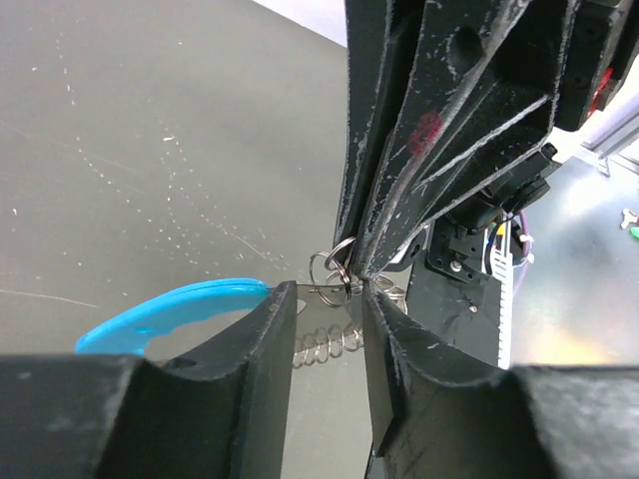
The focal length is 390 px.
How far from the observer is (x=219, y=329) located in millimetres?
349

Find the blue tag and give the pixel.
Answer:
(170,311)

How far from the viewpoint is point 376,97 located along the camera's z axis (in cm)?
10.2

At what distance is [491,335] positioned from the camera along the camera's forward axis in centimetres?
42.7

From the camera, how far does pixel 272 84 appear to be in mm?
530

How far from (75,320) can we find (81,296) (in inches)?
0.82

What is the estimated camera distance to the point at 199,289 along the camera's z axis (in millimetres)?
138

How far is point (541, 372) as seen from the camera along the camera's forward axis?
0.033 meters

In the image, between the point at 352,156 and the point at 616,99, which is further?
the point at 616,99

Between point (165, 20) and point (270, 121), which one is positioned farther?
point (165, 20)

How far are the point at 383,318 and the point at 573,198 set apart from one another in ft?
2.080

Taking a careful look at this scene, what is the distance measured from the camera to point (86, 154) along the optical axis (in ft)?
1.293

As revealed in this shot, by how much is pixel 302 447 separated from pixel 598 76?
32.1cm

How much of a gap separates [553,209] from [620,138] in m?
0.222

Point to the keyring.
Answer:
(333, 267)

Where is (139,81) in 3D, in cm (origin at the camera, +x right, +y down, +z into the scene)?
(-22.2, -19.0, 46.2)

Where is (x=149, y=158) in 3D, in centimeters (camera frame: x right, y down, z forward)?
(-18.7, -8.8, 41.4)

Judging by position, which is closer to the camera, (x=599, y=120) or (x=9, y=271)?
(x=9, y=271)

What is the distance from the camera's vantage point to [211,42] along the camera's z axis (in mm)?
536
